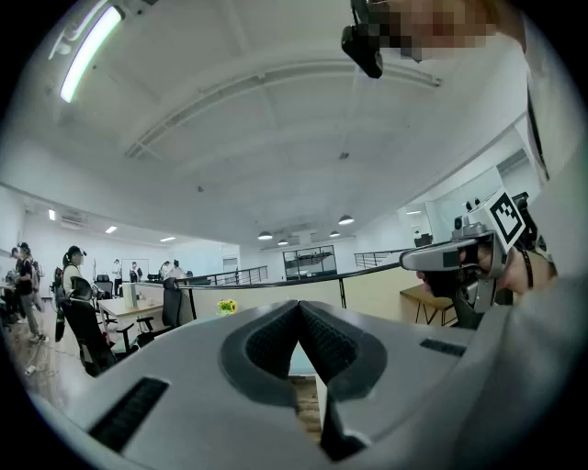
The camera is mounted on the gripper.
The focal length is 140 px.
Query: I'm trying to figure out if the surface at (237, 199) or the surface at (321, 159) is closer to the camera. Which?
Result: the surface at (321, 159)
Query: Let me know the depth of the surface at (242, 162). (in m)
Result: 2.99 m
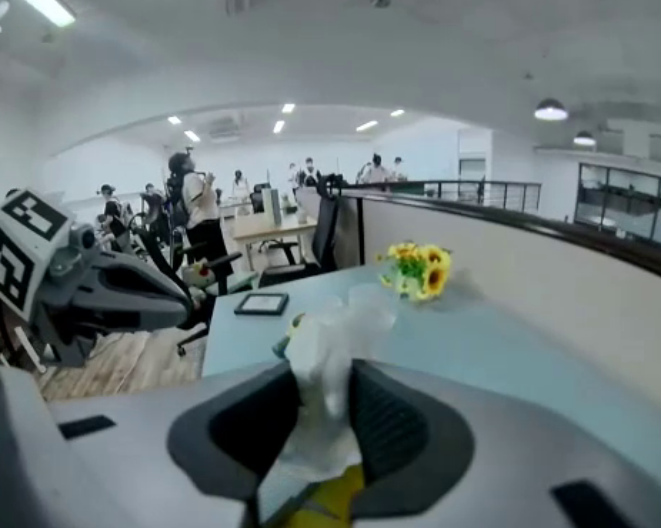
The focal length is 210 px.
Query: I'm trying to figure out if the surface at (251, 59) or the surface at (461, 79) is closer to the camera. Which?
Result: the surface at (251, 59)
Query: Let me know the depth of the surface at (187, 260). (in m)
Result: 1.55 m
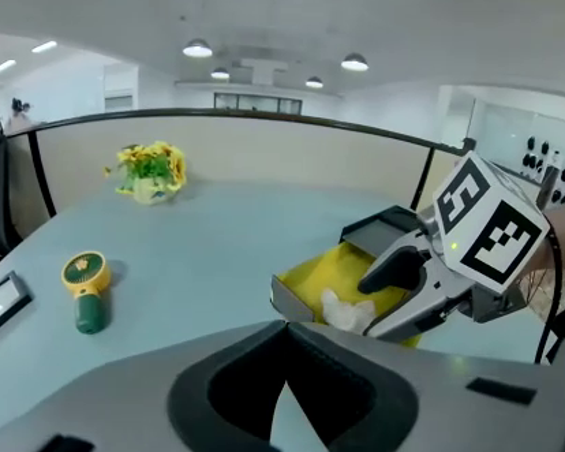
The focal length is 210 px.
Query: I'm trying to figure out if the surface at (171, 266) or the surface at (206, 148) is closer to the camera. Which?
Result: the surface at (171, 266)
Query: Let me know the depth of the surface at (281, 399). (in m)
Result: 0.19 m
